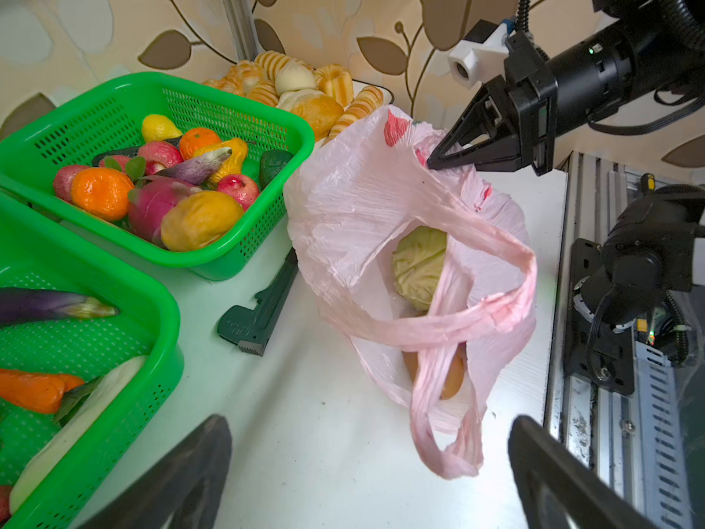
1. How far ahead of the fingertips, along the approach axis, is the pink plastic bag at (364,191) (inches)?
9
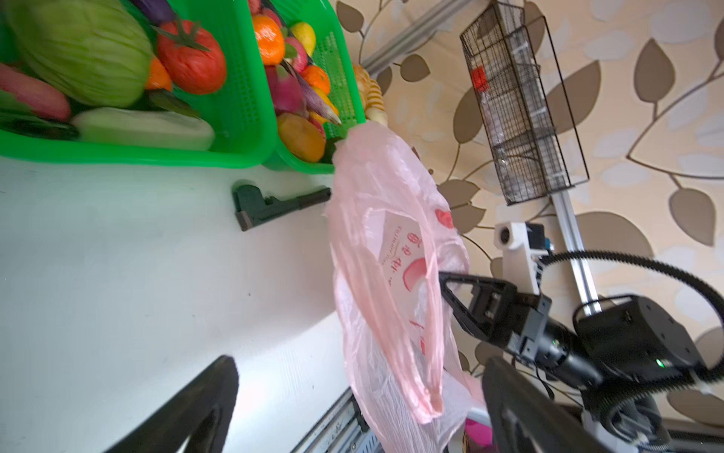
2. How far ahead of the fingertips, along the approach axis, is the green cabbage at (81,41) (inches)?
7
